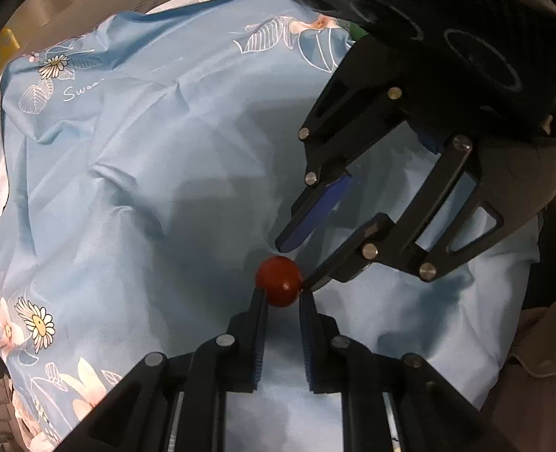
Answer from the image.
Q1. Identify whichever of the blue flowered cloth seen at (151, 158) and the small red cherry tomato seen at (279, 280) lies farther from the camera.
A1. The blue flowered cloth

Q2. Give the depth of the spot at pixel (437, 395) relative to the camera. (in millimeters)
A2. Approx. 43 millimeters

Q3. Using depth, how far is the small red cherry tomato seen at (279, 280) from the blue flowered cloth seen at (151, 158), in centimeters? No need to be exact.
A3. Approx. 16 centimeters

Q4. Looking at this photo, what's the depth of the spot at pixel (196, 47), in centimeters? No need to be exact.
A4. Approx. 25 centimeters

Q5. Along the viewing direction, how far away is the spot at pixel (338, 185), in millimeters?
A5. Approx. 115 millimeters

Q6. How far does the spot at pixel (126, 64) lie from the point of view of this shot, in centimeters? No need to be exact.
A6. Approx. 27 centimeters

